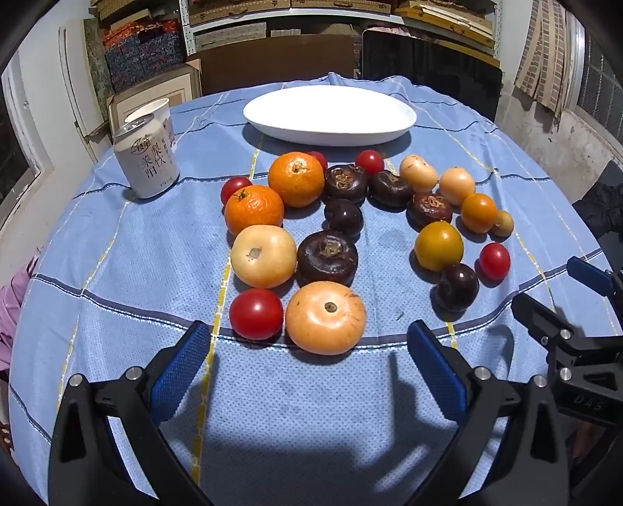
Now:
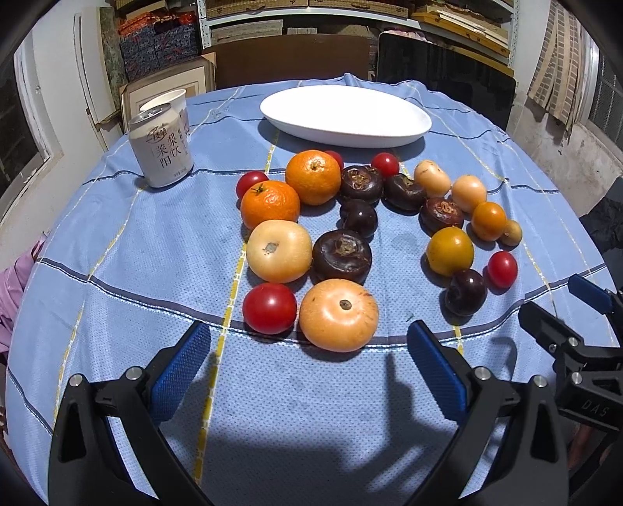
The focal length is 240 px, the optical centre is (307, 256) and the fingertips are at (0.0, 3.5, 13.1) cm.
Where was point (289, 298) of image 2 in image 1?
[275, 303]
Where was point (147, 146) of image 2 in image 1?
[132, 158]
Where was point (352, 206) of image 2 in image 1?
[336, 206]
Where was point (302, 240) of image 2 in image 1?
[285, 244]
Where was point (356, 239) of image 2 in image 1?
[341, 240]
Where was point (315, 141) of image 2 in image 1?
[299, 142]
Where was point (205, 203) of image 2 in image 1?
[191, 212]
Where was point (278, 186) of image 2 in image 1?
[260, 190]
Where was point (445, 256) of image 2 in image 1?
[433, 251]
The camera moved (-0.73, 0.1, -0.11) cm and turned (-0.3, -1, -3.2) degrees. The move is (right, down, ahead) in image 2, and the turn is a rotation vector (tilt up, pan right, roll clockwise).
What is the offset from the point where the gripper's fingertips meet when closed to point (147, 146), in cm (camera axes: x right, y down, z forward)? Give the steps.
In image 1: (132, 158)
Lens distortion: too large to triangulate
Depth by eye ≈ 18.9 cm
Right of the camera ≈ -16.7 cm
Down from the camera ≈ -11.4 cm
Offset = (right, down, depth) − fingertips = (-16.7, -11.4, 18.9) − (0.0, 3.5, 13.1) = (-16.7, -14.9, 5.8) cm
Between the fingers? no
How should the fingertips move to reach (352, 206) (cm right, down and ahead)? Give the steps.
In image 1: (336, 206)
Lens distortion: small
Corrected for the turn = (336, 206) rotated by (0.3, 1, 3.2) degrees = (343, 206)
Parallax in x = 343 − 352 = -9 px, too small to triangulate
Depth by eye ≈ 17.5 cm
Right of the camera ≈ 3.4 cm
Down from the camera ≈ -3.8 cm
Offset = (right, down, depth) − fingertips = (3.4, -3.8, 17.5) − (0.0, 3.5, 13.1) = (3.4, -7.3, 4.4) cm
Between the fingers? no
